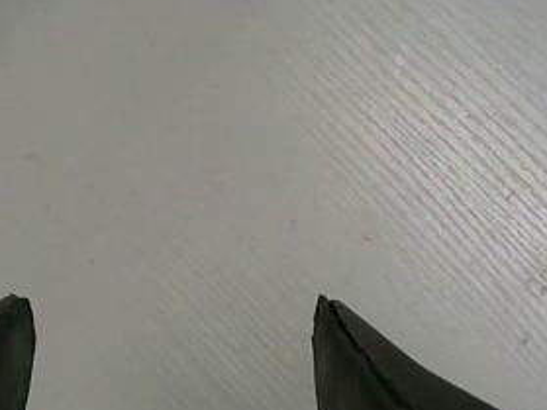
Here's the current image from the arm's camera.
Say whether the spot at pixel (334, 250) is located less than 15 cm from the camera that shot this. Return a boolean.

false

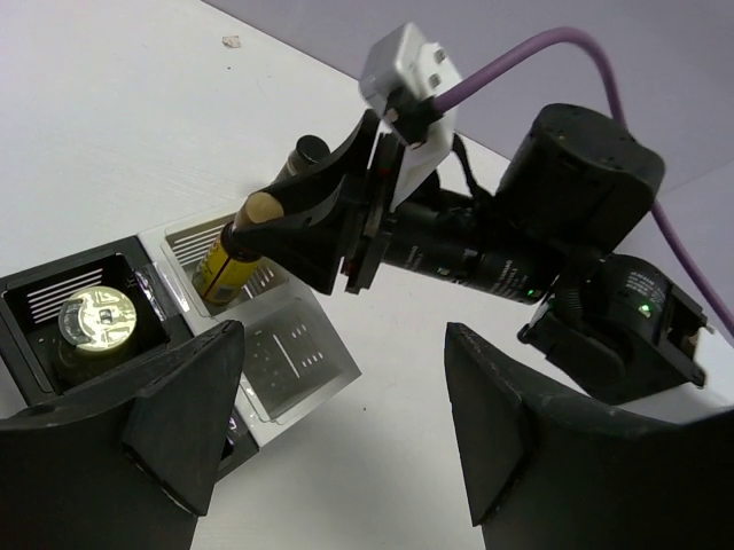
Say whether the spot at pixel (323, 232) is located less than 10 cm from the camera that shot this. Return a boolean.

false

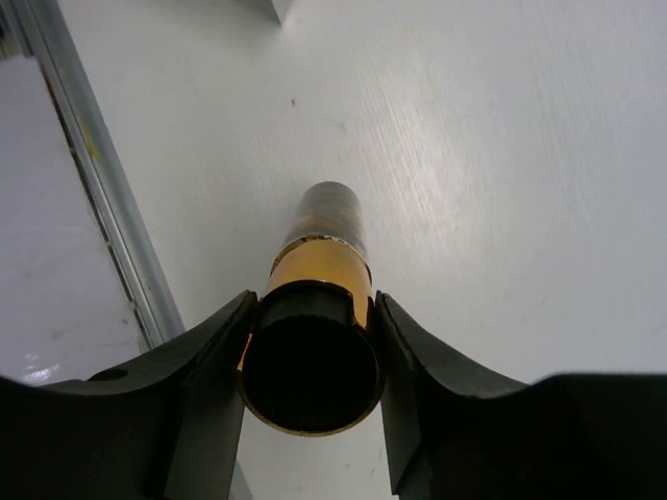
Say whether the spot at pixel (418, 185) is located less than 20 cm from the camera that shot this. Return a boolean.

false

